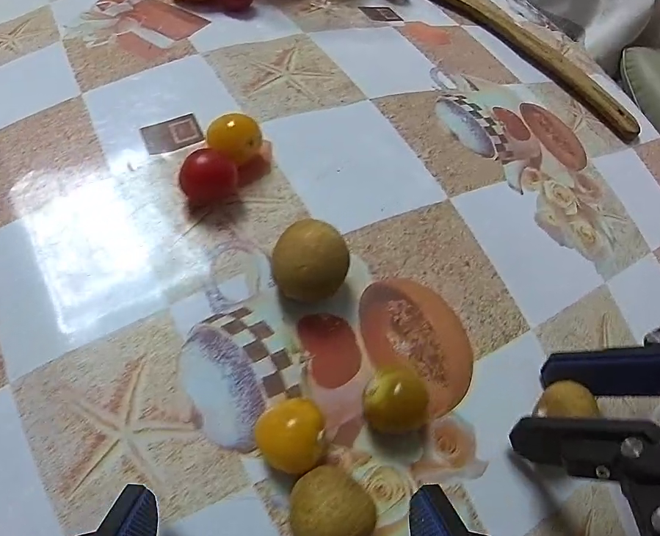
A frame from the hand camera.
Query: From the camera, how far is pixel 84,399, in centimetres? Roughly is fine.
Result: 13 centimetres
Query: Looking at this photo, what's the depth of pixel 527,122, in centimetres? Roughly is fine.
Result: 25 centimetres
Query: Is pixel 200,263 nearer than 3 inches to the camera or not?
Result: nope
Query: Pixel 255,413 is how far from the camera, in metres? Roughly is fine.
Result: 0.14 metres
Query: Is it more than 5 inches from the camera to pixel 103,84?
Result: yep
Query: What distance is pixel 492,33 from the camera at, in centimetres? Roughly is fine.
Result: 30 centimetres
